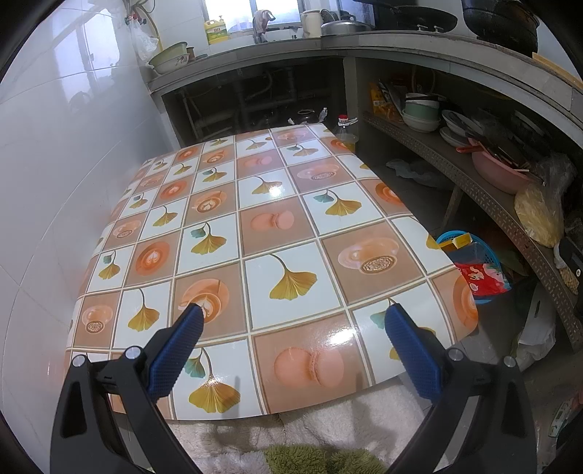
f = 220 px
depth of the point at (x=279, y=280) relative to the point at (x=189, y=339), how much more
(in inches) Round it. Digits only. 6
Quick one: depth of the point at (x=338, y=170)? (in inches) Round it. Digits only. 14
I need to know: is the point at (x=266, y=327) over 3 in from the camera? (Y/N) Y
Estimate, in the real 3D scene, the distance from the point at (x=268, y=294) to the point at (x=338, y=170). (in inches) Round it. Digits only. 10
